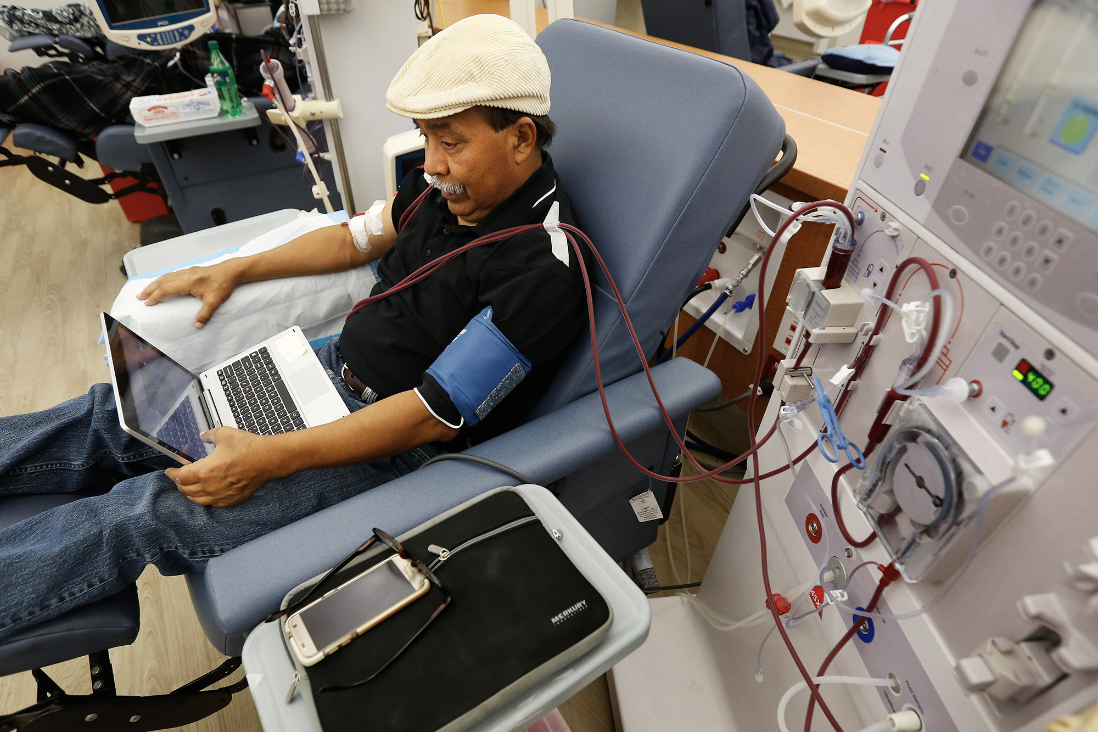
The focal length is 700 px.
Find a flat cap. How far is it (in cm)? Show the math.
Location: (473, 72)
Endpoints: (390, 85), (545, 61)
Span in the image = √((545 - 390)² + (85 - 61)²) = 157 px
Physical span ≈ 20.3 cm
Distance = focal length × physical span / span in the image = 700 × 20.3 / 157 = 90.5 cm
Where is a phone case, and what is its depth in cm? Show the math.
Location: (302, 630)
Endpoints: (291, 647), (420, 573)
Span in the image = √((420 - 291)² + (647 - 573)²) = 149 px
Physical span ≈ 14.1 cm
Distance = focal length × physical span / span in the image = 700 × 14.1 / 149 = 66.2 cm
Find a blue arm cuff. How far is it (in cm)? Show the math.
Location: (479, 368)
Endpoints: (465, 422), (491, 308)
Span in the image = √((491 - 465)² + (422 - 308)²) = 117 px
Physical span ≈ 14.7 cm
Distance = focal length × physical span / span in the image = 700 × 14.7 / 117 = 87.9 cm
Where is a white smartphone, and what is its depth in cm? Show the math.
Location: (352, 609)
Endpoints: (290, 646), (418, 570)
Span in the image = √((418 - 290)² + (646 - 570)²) = 149 px
Physical span ≈ 14.3 cm
Distance = focal length × physical span / span in the image = 700 × 14.3 / 149 = 67.2 cm
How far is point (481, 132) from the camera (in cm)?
93.3
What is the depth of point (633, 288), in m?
0.94
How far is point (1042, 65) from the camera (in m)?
0.51
